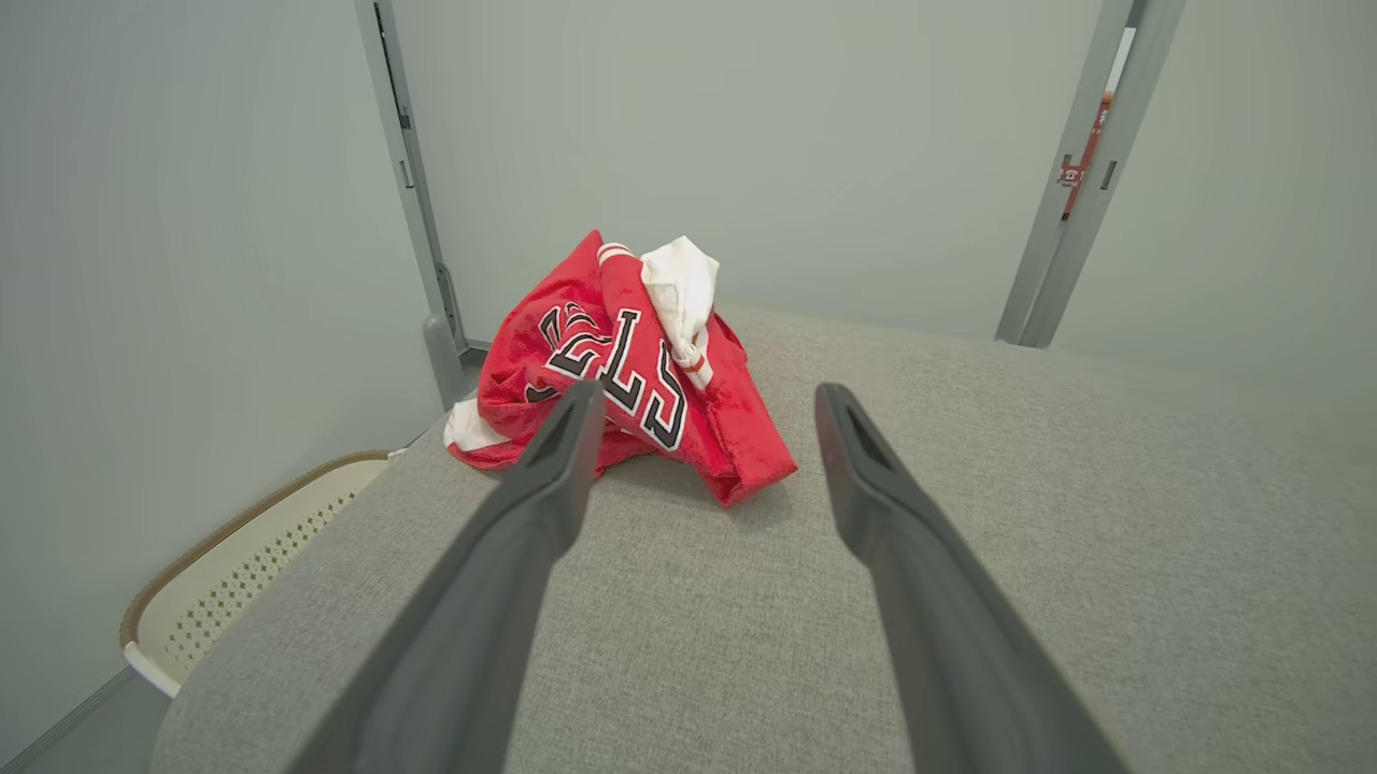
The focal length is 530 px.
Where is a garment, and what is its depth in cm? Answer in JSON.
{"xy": [676, 385], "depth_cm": 28.7}
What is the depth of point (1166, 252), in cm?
63.6
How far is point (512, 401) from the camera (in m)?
0.321
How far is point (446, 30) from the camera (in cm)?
75.6
